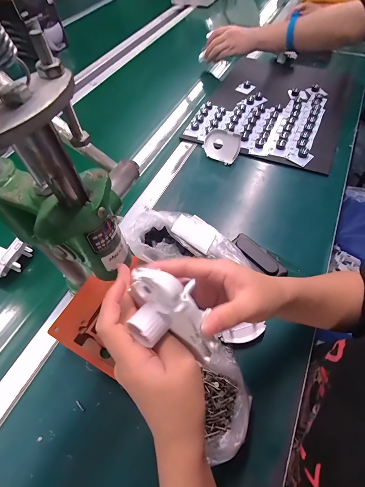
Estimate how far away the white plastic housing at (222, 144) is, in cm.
59.7
